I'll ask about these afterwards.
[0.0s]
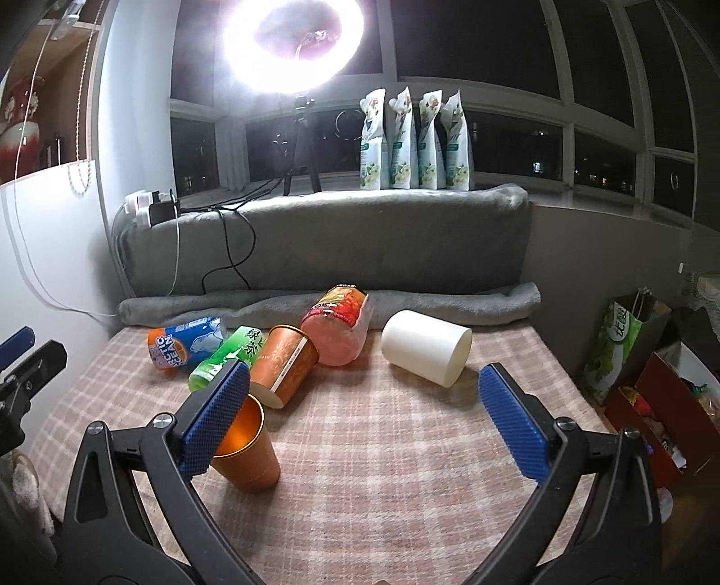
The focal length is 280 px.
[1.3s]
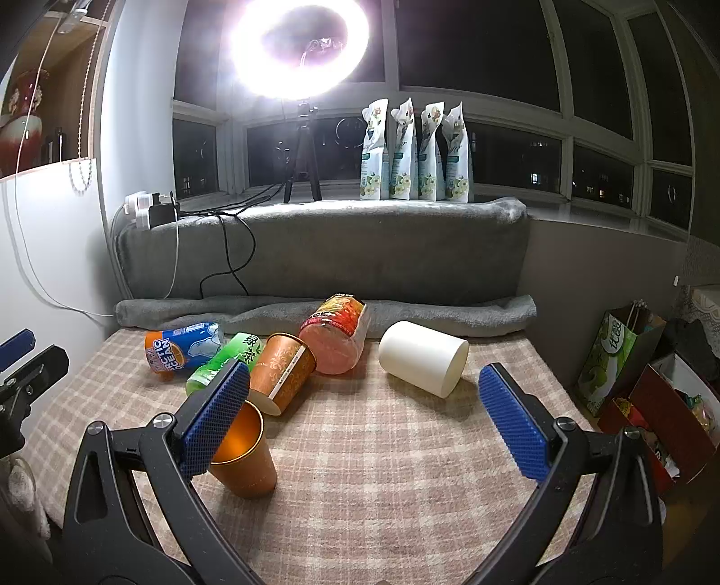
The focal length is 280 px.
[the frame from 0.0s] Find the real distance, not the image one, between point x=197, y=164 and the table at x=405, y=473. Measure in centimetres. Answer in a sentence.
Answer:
My estimate is 120.0 cm.
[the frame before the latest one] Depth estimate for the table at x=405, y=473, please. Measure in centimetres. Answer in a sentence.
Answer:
It's 20.8 cm away.
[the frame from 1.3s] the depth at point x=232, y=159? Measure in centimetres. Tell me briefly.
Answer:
Estimated at 104.2 cm.
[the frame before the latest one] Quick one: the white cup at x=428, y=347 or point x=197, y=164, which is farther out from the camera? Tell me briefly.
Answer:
point x=197, y=164
